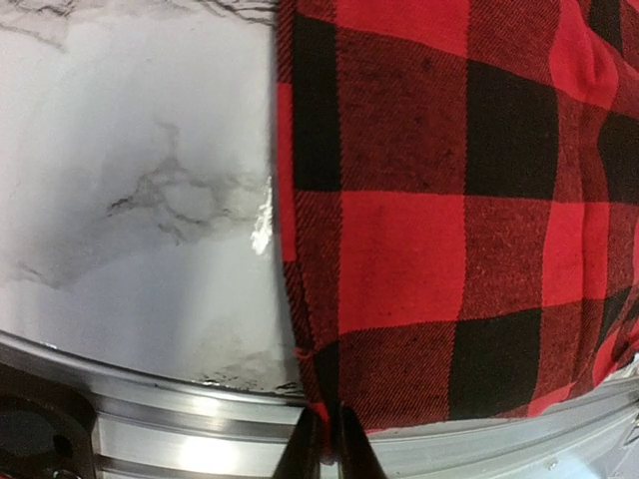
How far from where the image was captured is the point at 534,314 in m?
0.108

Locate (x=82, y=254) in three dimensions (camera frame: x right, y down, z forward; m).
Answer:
(-0.057, 0.002, 0.065)

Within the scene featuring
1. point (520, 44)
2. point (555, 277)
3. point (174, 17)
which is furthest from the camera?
point (555, 277)

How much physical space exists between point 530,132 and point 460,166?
0.104ft

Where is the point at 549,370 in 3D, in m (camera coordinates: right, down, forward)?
(0.096, 0.054, 0.116)

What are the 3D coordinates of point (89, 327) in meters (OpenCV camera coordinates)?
(-0.060, 0.021, 0.070)

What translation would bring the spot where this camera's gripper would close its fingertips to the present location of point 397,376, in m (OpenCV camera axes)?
(0.021, -0.013, 0.003)

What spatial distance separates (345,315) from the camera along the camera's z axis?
0.286 feet

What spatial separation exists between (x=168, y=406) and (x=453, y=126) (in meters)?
0.112

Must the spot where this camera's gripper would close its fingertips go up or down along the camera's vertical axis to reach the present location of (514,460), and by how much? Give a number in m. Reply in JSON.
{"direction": "down", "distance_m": 0.085}

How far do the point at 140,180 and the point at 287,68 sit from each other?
41mm

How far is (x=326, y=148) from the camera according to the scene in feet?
0.245

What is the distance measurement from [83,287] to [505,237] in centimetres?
12.0

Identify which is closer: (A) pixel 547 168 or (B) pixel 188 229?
(B) pixel 188 229

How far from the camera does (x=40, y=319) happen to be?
0.212 ft

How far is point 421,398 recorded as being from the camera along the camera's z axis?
10.1 centimetres

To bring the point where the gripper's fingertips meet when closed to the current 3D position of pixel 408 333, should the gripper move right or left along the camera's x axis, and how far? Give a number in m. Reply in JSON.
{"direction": "right", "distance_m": 0.023}

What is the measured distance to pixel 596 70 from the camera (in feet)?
0.301

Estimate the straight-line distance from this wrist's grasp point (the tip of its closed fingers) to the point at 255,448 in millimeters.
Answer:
28

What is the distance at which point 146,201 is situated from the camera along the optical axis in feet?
0.220

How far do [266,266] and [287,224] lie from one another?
12 mm

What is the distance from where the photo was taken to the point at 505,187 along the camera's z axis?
9.2 centimetres

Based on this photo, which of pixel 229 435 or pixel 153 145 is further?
pixel 229 435

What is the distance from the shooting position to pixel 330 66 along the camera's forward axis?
0.070m

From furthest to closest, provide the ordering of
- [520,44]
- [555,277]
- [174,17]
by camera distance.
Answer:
[555,277] > [520,44] > [174,17]

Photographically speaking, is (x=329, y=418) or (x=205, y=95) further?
(x=329, y=418)

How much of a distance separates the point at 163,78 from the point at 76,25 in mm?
28
